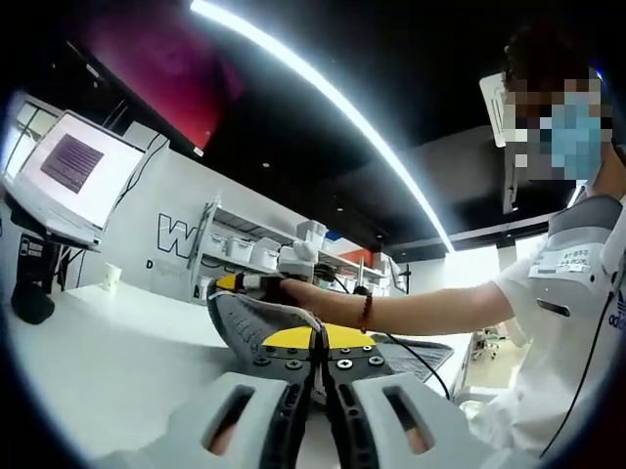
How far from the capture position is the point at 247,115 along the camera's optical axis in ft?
7.27

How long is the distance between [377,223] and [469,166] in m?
2.42

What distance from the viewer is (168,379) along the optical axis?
137 millimetres

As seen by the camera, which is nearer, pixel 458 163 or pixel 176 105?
pixel 176 105

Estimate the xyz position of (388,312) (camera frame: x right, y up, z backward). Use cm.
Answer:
(10.6, -11.4, -27.4)

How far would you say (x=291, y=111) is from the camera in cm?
218.4

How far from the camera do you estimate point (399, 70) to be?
1.54 m

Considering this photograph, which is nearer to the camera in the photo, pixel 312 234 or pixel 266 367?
pixel 266 367

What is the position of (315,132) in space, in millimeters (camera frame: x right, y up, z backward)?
(-11, 1323, -2466)

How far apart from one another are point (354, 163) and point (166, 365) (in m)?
3.11

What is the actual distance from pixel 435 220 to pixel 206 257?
12.785ft

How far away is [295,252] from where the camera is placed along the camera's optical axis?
14.95 inches

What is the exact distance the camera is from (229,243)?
2401 millimetres

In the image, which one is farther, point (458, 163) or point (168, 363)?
point (458, 163)

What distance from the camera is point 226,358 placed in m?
0.28

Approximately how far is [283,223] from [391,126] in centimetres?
244.7

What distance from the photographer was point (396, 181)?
317.1cm
